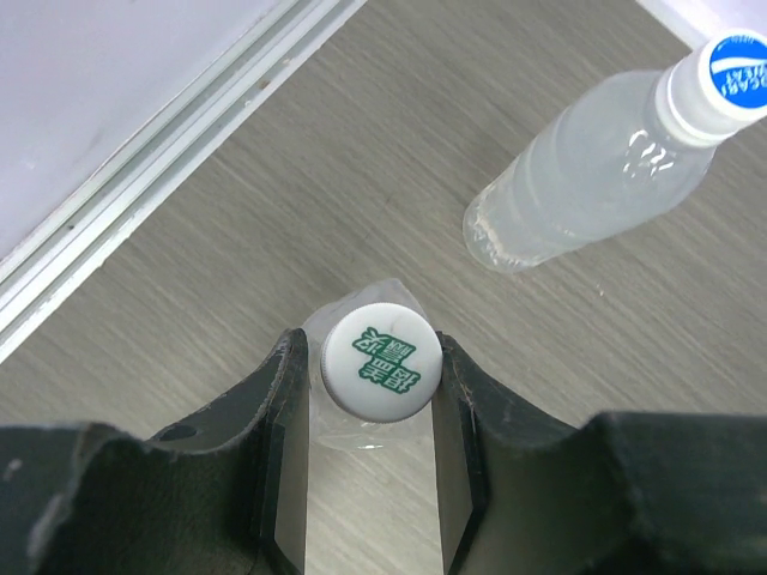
If the gripper always grabs whichever remaining object is closest to the camera, would it grab the white cap at x=381, y=353 earlier than the bottle at x=624, y=155?
Yes

Answer false or true: the white cap at x=381, y=353 is to the left of the bottle at x=624, y=155.
True

If I push the bottle at x=624, y=155 from its left side, will it move toward the centre or away from the centre of the photo?
Away from the centre

After turning the picture upside down, would the white cap at x=381, y=353 end up nearer the top edge than the bottle at x=624, y=155?
Yes

With y pointing up, when moving the mouse from the bottle at x=624, y=155 to the white cap at x=381, y=353, is the vertical offset negative or positive?
Negative

